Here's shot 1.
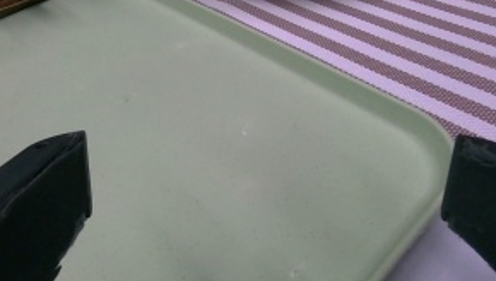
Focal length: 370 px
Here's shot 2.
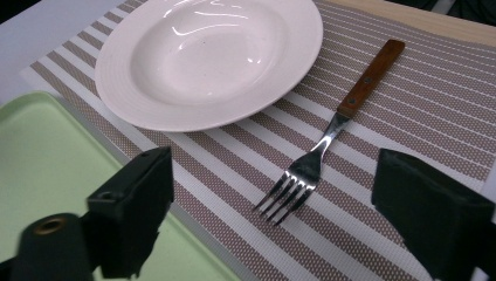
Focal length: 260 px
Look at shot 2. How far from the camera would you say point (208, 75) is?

I'd say 247 mm.

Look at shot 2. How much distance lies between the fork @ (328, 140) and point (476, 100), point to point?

Roughly 122 mm in a straight line.

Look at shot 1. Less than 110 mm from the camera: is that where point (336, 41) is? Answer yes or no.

no

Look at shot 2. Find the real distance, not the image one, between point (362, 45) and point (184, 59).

Around 179 mm, point to point.

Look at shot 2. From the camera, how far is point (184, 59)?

The depth is 266 mm.

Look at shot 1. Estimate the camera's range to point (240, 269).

It's 148 mm away.

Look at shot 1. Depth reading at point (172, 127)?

Maybe 205 mm.

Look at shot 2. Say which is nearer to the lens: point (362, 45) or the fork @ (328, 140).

The fork @ (328, 140) sits closer.

